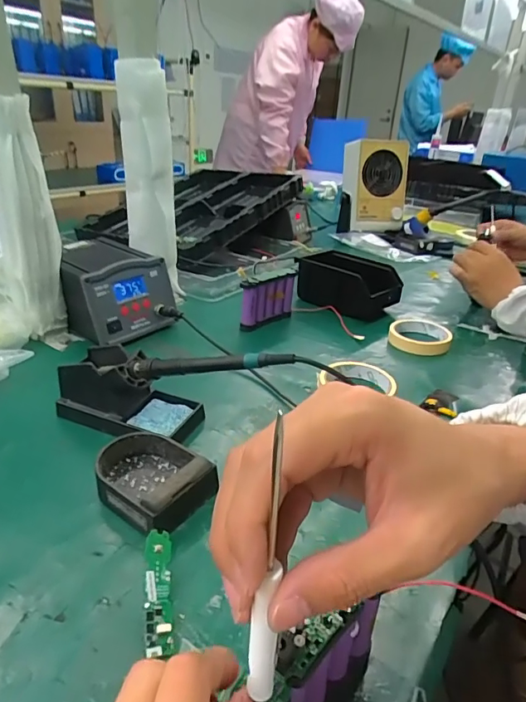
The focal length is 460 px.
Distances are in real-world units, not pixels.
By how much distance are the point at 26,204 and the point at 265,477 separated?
1.867 ft

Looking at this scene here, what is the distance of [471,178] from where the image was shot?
190.7 centimetres

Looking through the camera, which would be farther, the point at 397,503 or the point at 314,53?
the point at 314,53

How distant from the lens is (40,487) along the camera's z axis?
419 mm

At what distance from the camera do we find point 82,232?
102.7 cm

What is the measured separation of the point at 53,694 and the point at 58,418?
291 millimetres

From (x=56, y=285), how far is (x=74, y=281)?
0.029m

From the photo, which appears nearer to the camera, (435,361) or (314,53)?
(435,361)

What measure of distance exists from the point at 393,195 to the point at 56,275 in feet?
3.015

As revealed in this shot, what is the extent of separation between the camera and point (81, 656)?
0.297 metres

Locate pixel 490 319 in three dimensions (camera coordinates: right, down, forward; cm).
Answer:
(38.6, -5.3, 78.6)

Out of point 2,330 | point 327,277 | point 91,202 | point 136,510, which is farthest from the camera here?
point 91,202

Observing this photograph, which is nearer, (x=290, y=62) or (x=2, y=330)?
(x=2, y=330)

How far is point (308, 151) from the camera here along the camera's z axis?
2.571 meters

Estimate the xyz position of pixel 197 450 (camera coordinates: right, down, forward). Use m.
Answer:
(-0.067, 0.102, 0.477)

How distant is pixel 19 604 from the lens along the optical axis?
325mm

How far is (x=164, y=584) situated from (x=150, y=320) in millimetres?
426

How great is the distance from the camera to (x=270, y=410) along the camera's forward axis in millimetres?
539

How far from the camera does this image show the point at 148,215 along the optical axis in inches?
29.02

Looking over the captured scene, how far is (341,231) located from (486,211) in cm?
62.1

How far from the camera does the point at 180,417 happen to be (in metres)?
0.493

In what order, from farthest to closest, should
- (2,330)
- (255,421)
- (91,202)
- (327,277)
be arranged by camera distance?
(91,202), (327,277), (2,330), (255,421)

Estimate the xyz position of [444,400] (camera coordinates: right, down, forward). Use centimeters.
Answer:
(21.3, 5.8, 54.5)
